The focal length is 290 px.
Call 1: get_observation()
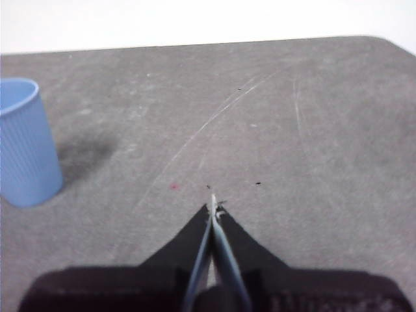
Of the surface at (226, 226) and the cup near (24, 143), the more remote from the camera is the cup near (24, 143).
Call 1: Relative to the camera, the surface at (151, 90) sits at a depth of 0.509 m.
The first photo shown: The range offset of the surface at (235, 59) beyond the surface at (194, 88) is 0.105 m.
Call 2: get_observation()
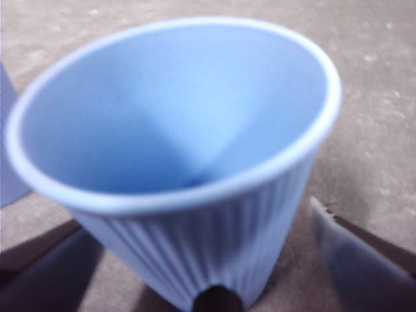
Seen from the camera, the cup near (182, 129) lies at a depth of 0.132 m.
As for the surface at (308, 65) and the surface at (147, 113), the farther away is the surface at (147, 113).
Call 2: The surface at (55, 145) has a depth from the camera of 0.082 m.
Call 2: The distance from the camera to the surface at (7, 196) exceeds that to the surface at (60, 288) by 0.099 m.
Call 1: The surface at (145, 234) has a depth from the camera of 0.261 m.
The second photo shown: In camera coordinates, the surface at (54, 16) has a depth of 0.477 m.
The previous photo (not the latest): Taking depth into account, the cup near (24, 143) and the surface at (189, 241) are 0.231 m apart.
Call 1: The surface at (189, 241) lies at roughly 0.093 m from the camera.
